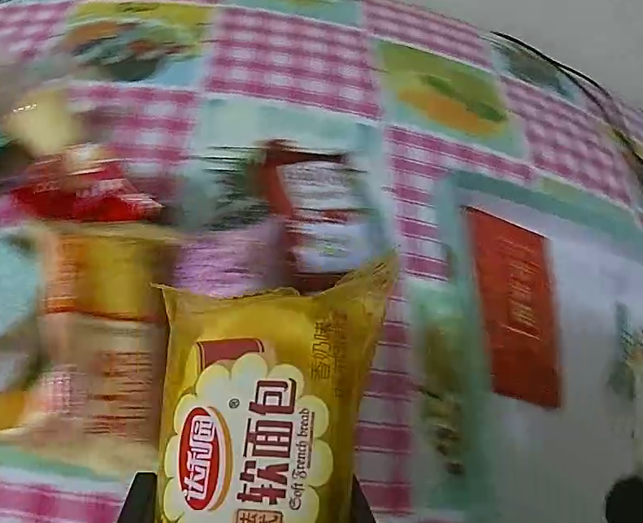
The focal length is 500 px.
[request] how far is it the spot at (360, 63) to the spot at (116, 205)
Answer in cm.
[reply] 25.5 cm
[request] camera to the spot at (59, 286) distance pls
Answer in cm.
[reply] 16.0 cm
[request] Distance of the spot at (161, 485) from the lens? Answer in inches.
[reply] 3.5 in
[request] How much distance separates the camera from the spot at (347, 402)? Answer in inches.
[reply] 4.1 in
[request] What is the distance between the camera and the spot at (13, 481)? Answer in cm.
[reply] 15.8 cm
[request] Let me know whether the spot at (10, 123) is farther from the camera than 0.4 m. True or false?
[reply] False
